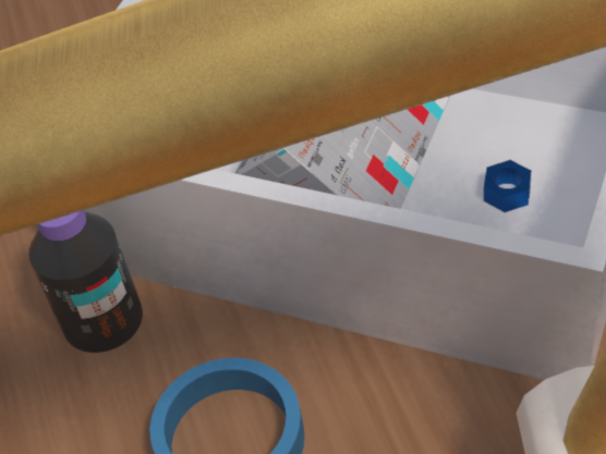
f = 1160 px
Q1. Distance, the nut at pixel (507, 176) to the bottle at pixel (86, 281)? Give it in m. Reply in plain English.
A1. My estimate is 0.311 m.

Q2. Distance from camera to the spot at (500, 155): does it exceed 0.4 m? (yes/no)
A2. yes

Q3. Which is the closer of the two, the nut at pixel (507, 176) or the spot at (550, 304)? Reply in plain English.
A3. The spot at (550, 304) is nearer the lens.

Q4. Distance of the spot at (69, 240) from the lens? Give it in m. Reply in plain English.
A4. The depth is 0.721 m.

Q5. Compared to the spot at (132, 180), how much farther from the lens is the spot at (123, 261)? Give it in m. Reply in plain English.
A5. 0.400 m farther.

